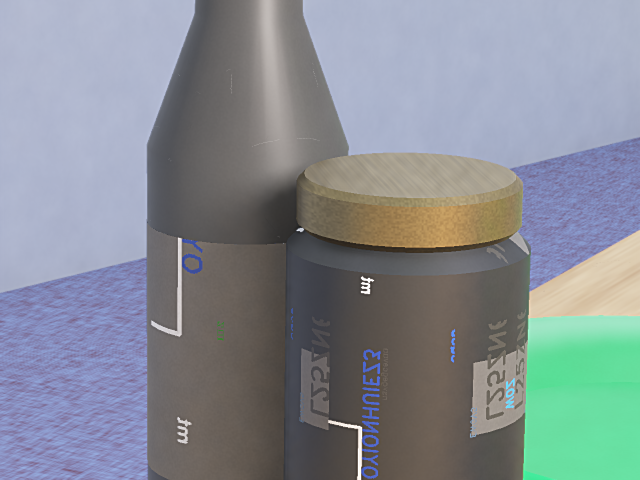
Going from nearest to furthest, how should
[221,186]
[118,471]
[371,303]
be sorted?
[371,303] < [221,186] < [118,471]

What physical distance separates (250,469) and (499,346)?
0.331ft

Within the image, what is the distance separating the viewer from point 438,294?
70.2 centimetres

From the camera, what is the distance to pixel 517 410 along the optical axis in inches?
28.70

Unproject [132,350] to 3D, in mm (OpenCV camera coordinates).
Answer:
(-251, 148, 3544)

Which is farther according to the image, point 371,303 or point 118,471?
point 118,471

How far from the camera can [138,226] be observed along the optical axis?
13.170 feet

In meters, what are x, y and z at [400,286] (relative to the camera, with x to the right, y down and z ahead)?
(0.021, 0.012, 0.701)

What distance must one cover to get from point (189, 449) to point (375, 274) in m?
0.110

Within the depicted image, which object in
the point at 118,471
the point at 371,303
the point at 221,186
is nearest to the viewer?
the point at 371,303

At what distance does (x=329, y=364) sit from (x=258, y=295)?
0.059 meters

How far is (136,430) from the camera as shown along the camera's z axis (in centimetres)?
320.8

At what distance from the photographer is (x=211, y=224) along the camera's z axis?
30.01 inches

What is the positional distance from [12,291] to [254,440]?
3.086 m

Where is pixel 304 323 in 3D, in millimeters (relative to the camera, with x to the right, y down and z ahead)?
(-4, 23, 719)

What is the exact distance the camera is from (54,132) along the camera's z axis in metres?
3.850

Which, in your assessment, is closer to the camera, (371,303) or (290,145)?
(371,303)

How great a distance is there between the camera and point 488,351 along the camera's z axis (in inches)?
28.06

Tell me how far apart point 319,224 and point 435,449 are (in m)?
0.068

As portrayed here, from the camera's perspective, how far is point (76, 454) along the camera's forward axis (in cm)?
311.6

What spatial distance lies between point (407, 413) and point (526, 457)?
0.741ft

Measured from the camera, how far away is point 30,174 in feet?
12.561
